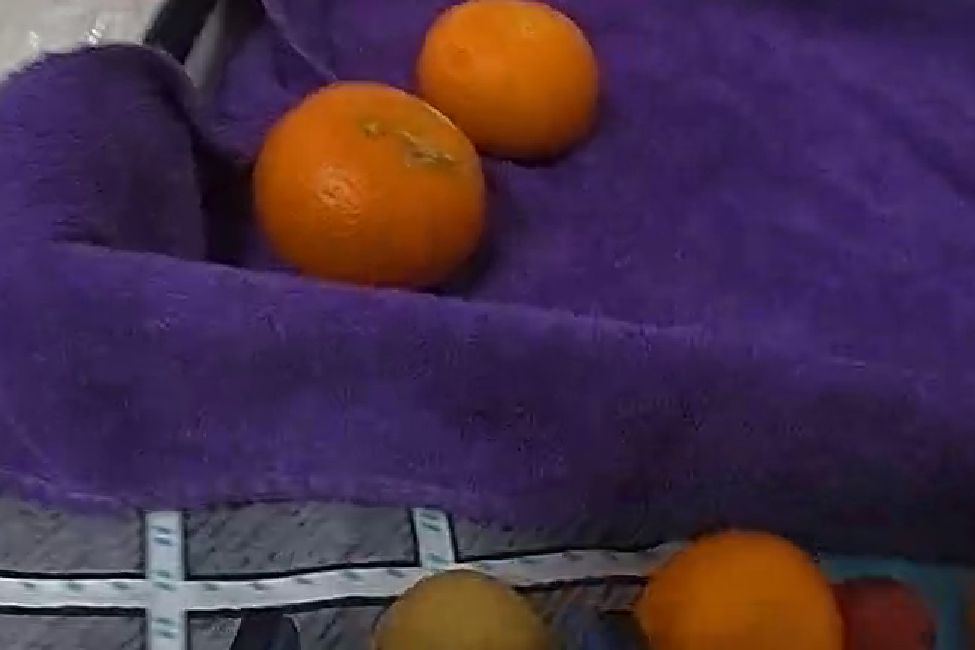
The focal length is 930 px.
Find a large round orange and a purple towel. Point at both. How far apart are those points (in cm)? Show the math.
Large round orange: at (369, 186), depth ≈ 14.9 cm
Purple towel: at (814, 296), depth ≈ 18.8 cm
Gap across the image ≈ 9.3 cm
Depth gap = 18.8 - 14.9 = 3.9 cm
Straight-line distance = sqrt(gap across the image^2 + depth gap^2) = sqrt(9.3^2 + 3.9^2) = 10.1 cm
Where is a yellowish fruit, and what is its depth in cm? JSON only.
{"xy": [461, 649], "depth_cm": 11.4}
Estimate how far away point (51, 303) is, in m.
0.118
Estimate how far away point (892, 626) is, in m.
0.125
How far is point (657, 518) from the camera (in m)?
0.143
